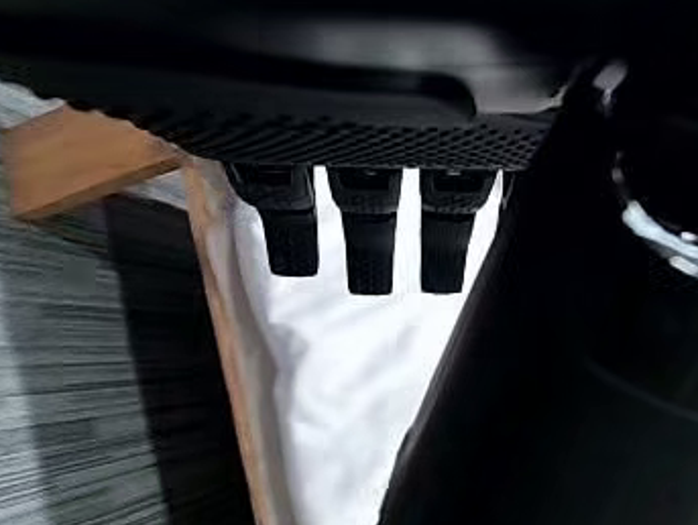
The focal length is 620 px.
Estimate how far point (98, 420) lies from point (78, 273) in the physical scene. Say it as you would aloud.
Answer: Twenty-four centimetres
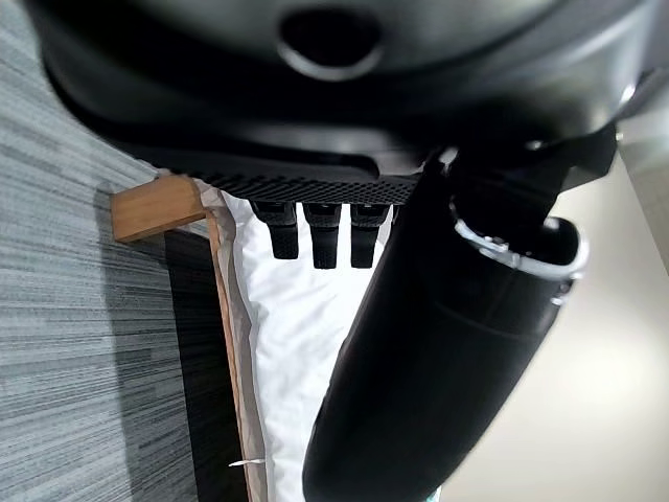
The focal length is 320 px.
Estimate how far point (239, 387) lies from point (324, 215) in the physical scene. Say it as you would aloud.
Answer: Seventy-five centimetres
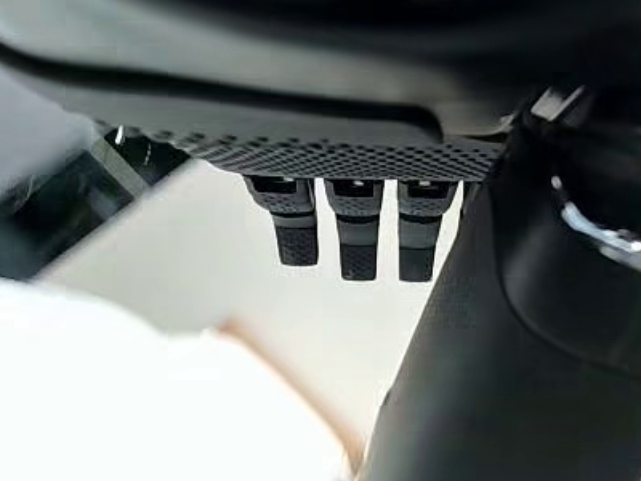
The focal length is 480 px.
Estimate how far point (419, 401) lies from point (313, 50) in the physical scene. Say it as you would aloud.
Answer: Five centimetres
